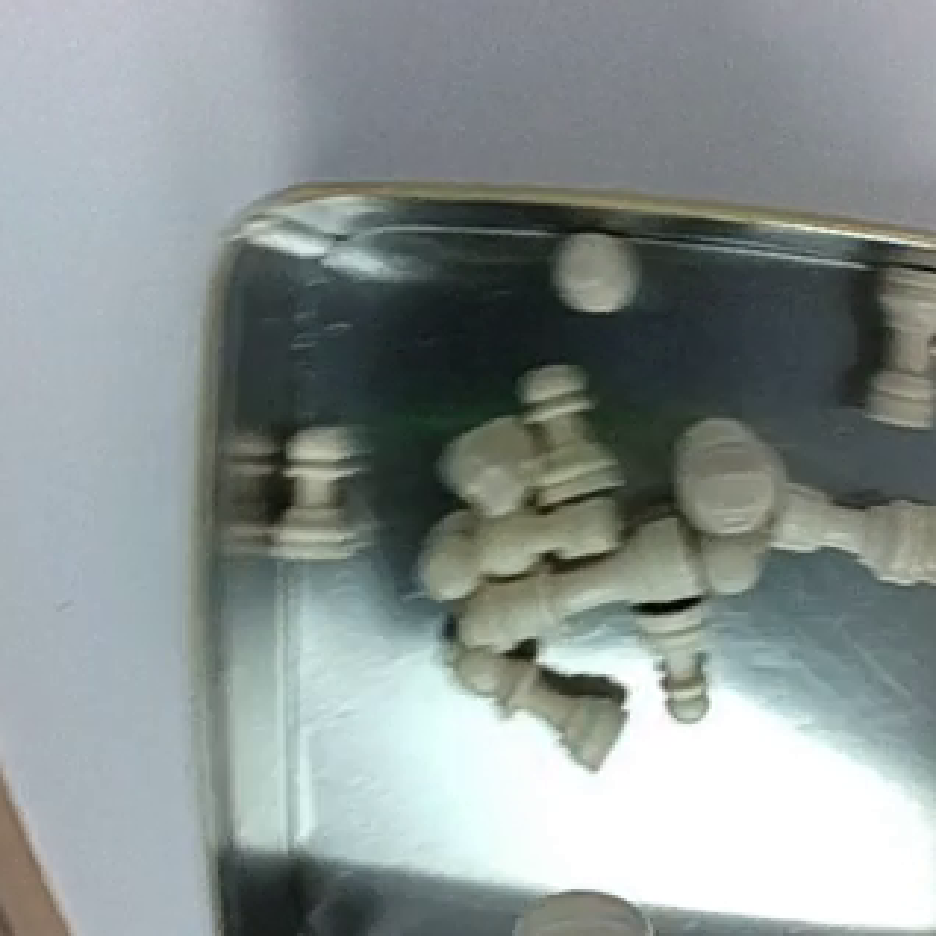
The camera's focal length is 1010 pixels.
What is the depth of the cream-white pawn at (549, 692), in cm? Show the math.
True size ≈ 3.3 cm
Endpoints: (485, 650), (617, 738)
Apparent size = √((617 − 485)² + (738 − 650)²) = 159 px
Depth = focal length × true size ÷ apparent size = 1010 × 3.3 ÷ 159 = 21.0 cm
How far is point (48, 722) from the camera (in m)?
0.238
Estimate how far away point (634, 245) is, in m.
0.203
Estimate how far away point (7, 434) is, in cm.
22.1
